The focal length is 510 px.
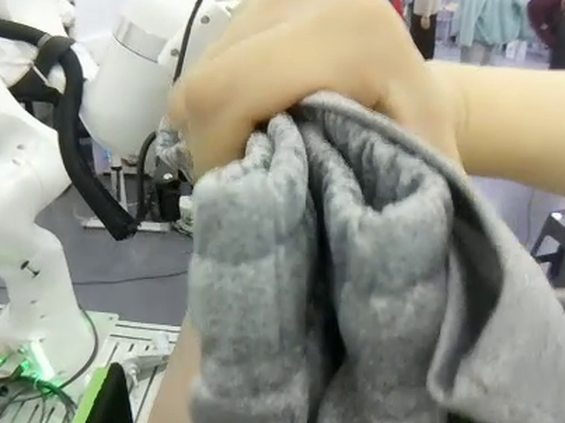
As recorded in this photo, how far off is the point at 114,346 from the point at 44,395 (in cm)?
16.3

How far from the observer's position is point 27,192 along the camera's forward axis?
2.154 feet

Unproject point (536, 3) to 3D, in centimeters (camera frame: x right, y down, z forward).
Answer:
(198.9, -165.6, 341.7)

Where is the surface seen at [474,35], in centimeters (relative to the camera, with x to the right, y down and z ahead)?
(144.5, -133.7, 349.0)

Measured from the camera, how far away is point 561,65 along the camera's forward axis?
11.215ft

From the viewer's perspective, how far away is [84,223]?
9.591 ft

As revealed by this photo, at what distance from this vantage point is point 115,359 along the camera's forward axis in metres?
0.832

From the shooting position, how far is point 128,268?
99.69 inches

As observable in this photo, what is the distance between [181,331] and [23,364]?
0.307m

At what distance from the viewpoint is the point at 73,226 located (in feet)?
9.515

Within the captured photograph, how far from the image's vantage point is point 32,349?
29.46 inches

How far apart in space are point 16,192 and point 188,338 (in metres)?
0.323

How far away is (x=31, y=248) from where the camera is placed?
26.80 inches

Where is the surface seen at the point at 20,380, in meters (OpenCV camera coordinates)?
(-0.438, 0.278, 0.735)

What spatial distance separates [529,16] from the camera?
3.495m
